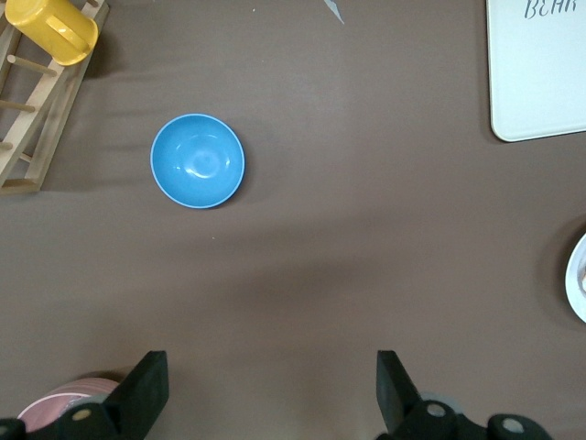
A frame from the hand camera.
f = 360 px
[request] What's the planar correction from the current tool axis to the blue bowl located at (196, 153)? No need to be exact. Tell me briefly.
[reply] 14 cm to the left and 14 cm up.
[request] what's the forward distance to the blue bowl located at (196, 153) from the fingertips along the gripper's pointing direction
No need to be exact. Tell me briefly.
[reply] 40 cm in the pointing direction.
